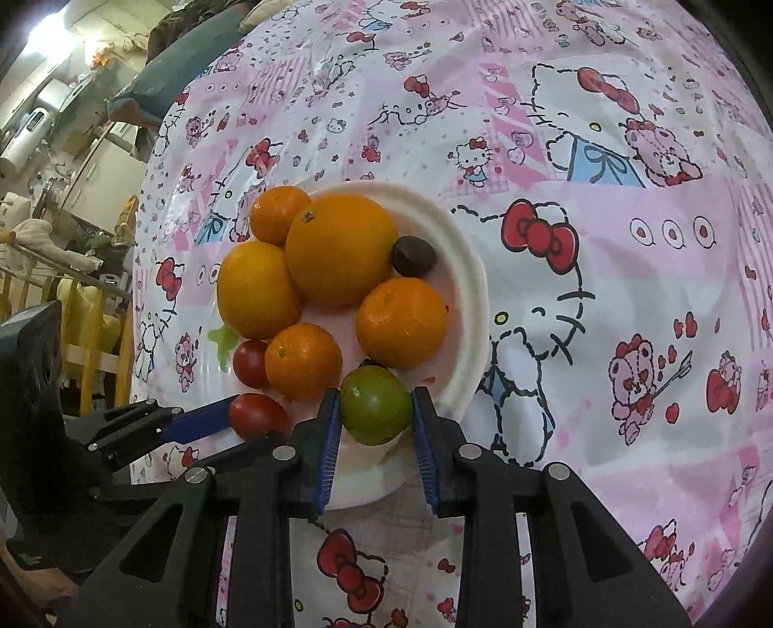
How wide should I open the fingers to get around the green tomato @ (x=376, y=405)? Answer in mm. 29
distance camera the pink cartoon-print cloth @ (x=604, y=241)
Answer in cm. 11
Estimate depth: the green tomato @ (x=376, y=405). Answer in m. 0.11
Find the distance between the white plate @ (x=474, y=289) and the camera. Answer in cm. 13
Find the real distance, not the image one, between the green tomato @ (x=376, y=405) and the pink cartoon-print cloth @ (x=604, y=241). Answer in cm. 13
